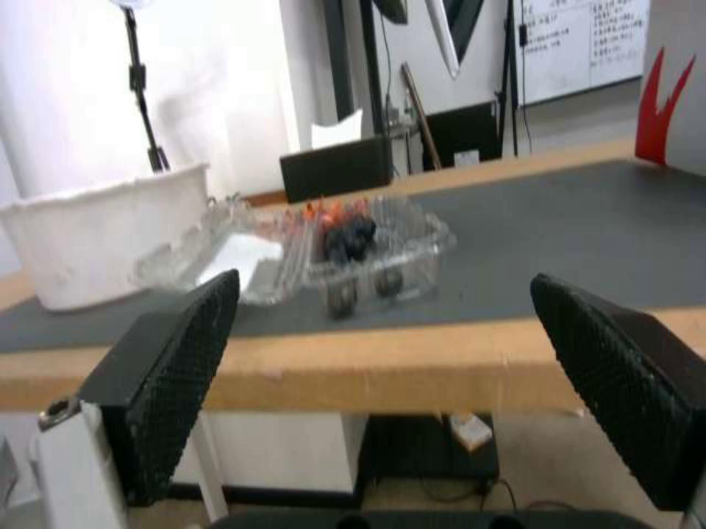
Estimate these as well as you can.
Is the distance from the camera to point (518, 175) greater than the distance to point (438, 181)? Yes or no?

No.

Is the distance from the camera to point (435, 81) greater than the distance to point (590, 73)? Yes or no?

Yes.

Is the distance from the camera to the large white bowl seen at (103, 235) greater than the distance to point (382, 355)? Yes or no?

Yes.

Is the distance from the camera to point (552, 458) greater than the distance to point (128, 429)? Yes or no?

Yes.

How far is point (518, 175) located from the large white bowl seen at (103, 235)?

53.3 cm.

